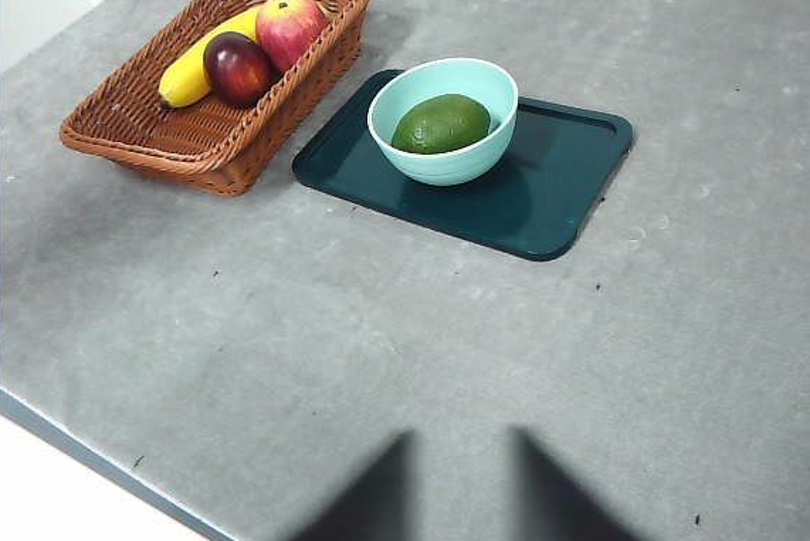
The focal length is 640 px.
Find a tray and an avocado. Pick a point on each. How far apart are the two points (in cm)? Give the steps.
Tray: pixel (555, 190), depth ≈ 50.5 cm
Avocado: pixel (441, 122), depth ≈ 50.0 cm
Offset in the image plane ≈ 10.4 cm
Depth offset = 50.5 − 50.0 = 0.5 cm
Total distance = √(offset in the image plane² + depth offset²) = √(10.4² + 0.5²) = 10.4 cm
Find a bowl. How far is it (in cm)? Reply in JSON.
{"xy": [444, 159], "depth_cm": 46.9}
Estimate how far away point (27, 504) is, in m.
0.419
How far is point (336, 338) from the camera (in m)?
0.457
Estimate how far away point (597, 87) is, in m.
0.578
